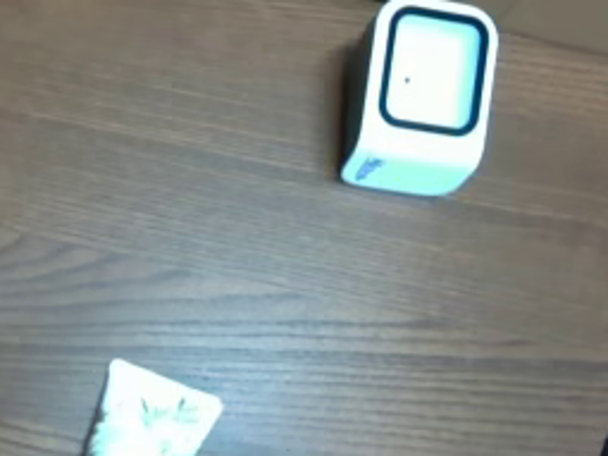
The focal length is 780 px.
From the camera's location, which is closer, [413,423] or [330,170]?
[413,423]

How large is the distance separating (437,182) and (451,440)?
18.1 centimetres

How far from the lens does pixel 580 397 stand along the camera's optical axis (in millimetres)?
603

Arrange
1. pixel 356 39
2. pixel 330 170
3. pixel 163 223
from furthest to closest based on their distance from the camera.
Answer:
1. pixel 356 39
2. pixel 330 170
3. pixel 163 223

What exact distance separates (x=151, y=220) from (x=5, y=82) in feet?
0.49

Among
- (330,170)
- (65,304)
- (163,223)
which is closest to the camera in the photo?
(65,304)

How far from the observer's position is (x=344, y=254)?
22.92 inches

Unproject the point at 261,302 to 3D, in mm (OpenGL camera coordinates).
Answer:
(-32, -52, -554)

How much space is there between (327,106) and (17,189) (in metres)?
0.25

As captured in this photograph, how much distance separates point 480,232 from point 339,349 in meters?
0.15

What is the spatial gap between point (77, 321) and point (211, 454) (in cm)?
12.5

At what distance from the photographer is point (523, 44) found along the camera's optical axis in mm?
683

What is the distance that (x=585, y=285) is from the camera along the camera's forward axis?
632 millimetres

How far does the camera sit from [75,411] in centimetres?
49.5

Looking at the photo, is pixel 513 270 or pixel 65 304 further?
pixel 513 270

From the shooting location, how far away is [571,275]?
631mm

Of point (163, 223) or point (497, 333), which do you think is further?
point (497, 333)

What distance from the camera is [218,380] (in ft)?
1.74

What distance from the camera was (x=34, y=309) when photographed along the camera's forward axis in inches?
19.89

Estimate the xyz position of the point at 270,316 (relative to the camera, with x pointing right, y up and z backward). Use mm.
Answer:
(-25, -62, -552)

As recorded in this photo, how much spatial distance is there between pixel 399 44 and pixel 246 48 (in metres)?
0.13

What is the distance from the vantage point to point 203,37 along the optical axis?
23.60 inches

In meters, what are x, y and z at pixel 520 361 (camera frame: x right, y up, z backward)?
(0.153, -0.096, -0.598)
